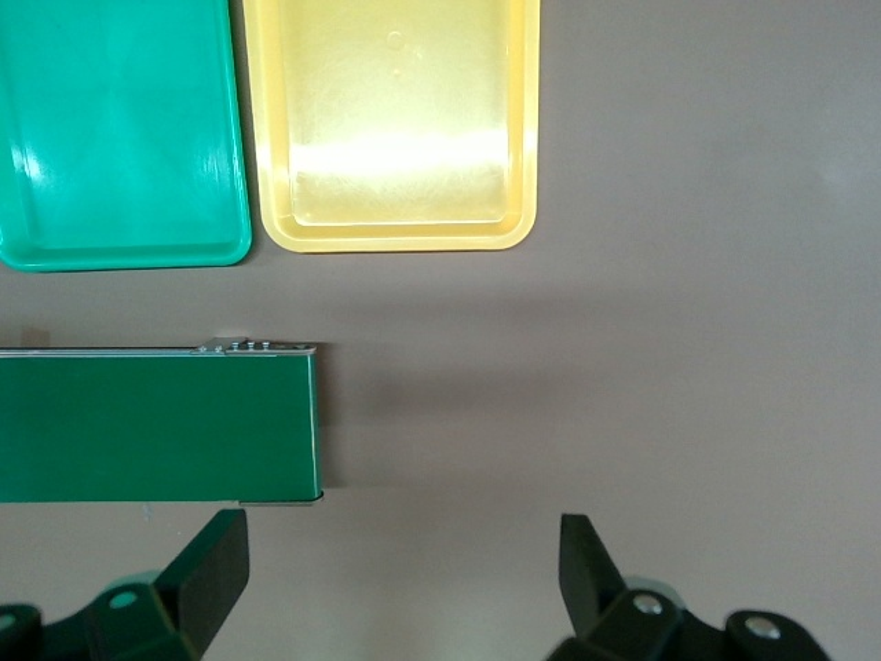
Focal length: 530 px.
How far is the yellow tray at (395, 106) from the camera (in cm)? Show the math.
Actual size ≈ 26.3 cm
Edges: (255, 126), (536, 126)
Size in pixels = 536 − 255 = 281 px
Distance from the camera = focal length × actual size ÷ size in pixels = 530 × 26.3 ÷ 281 = 49.6 cm
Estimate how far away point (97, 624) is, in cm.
9.9
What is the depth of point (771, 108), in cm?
51.8
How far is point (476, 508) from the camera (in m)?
0.603
